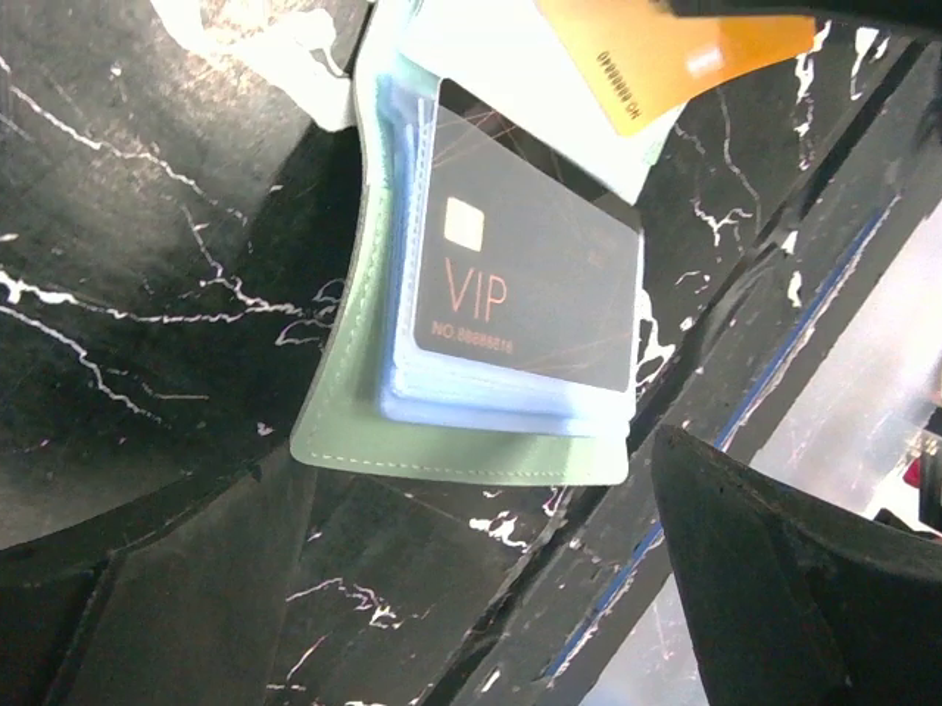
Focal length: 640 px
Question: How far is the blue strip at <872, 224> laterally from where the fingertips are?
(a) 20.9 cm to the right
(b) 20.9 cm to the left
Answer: (a) 20.9 cm to the right

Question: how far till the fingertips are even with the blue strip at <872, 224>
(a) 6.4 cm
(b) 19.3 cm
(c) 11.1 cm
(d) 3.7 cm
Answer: (b) 19.3 cm

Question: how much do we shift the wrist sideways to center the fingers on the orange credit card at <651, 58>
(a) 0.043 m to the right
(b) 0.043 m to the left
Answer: (a) 0.043 m to the right

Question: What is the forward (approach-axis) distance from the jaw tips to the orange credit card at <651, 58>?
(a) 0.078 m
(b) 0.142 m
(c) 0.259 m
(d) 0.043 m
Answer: (a) 0.078 m

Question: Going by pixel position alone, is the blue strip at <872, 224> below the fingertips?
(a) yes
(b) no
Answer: (b) no

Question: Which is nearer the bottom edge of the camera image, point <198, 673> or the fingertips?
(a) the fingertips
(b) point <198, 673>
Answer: (b) point <198, 673>

